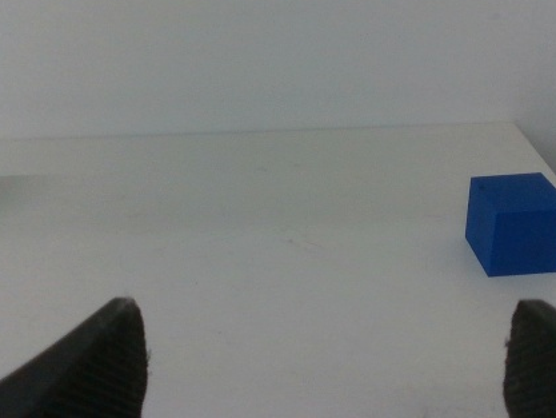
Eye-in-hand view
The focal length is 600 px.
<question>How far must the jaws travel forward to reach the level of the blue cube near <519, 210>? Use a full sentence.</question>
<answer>Along where the gripper points, the separation between its tips and the blue cube near <519, 210> is 0.250 m.</answer>
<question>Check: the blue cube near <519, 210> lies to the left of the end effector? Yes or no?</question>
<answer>No</answer>
